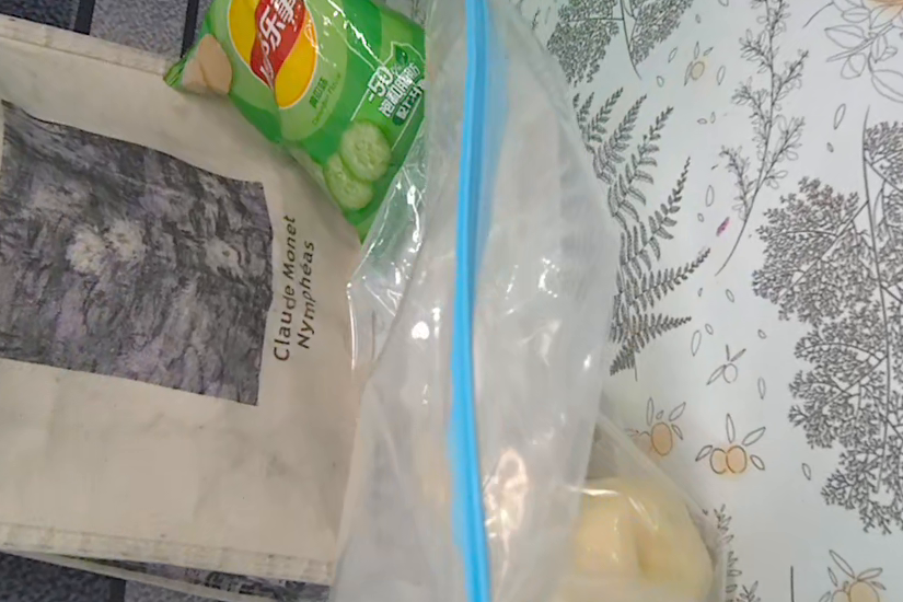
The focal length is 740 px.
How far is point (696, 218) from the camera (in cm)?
32.1
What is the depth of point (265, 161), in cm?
55.3
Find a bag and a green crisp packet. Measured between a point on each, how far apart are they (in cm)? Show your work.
Bag: pixel (82, 384), depth ≈ 41.3 cm
Green crisp packet: pixel (308, 51), depth ≈ 45.9 cm
Offset in the image plane ≈ 22.1 cm
Depth offset = 45.9 − 41.3 = 4.6 cm
Distance = √(offset in the image plane² + depth offset²) = √(22.1² + 4.6²) = 22.6 cm
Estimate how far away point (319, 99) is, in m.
0.47
